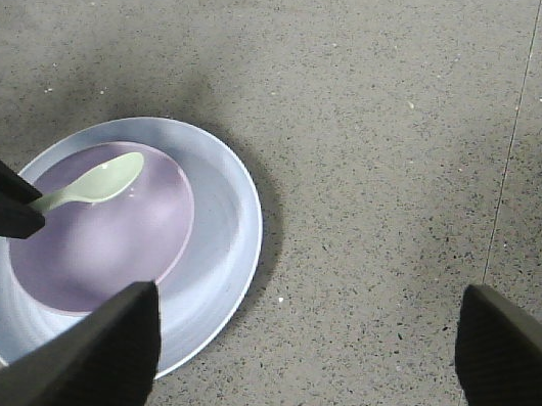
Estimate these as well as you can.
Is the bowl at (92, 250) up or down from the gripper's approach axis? In the gripper's own frame, the vertical direction toward the bowl at (92, 250) is down.
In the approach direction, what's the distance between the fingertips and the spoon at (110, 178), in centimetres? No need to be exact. Something like 24cm.
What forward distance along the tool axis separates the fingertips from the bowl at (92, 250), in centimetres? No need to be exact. Around 26cm forward.
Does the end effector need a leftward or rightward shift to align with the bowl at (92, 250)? I'm going with left.
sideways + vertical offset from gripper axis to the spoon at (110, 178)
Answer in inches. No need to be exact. Move the gripper 6in to the left and 2in down.
